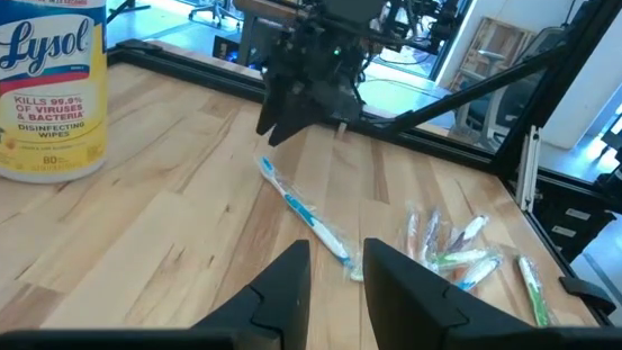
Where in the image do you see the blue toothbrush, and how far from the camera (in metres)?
(305, 214), 0.406 metres

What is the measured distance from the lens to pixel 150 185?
38.3 centimetres

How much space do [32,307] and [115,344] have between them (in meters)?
0.277

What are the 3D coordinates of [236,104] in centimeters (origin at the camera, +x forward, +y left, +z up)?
(63.6, 12.9, 12.3)

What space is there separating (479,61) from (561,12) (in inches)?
34.26

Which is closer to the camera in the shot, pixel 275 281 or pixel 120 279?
pixel 275 281

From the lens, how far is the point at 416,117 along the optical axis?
65.0 centimetres

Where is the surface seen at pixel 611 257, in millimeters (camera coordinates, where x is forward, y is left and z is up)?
(2373, -1978, -542)

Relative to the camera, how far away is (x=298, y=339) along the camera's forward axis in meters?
0.070

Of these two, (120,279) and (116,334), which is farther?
(120,279)

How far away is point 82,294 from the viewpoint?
10.09 inches

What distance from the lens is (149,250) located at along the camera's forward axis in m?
0.308

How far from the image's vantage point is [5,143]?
31.0cm

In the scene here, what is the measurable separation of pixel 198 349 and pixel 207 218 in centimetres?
34.3

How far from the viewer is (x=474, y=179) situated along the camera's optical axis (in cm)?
63.9

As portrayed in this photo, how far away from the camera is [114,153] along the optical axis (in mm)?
413

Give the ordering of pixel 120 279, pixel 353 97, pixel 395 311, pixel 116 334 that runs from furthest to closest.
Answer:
pixel 353 97, pixel 120 279, pixel 395 311, pixel 116 334

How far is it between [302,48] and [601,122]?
4.646 meters
